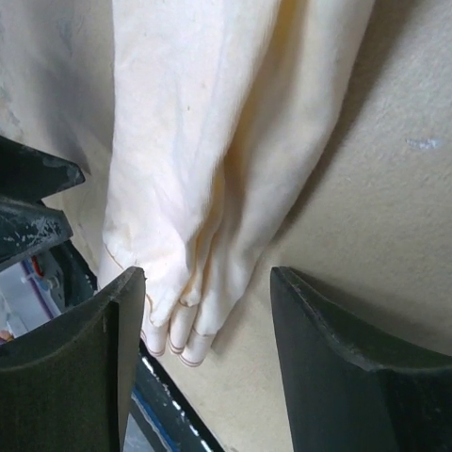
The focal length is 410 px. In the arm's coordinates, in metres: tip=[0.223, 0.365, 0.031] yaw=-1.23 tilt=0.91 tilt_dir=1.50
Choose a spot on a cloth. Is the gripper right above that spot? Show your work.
Cloth: at (234, 66)
Spot straight below the gripper: (229, 263)
Gap right in the picture: about 0.012 m
Gap up in the picture: about 0.074 m
Picture right, in the arm's axes = (cos(yaw), sin(yaw)) = (cos(-1.23), sin(-1.23)) = (0.334, -0.942)
Picture up, in the arm's axes = (-sin(yaw), cos(yaw)) = (0.942, 0.334)
Move = gap right * picture right + gap up * picture up = 0.012 * (0.334, -0.942) + 0.074 * (0.942, 0.334) = (0.074, 0.013) m
Target = tip + move = (0.223, 0.365) + (0.074, 0.013) = (0.297, 0.378) m
Distance to move = sqrt(0.074^2 + 0.013^2) = 0.075 m
Lined up (within 0.02 m)? 0.075 >= 0.02, so no
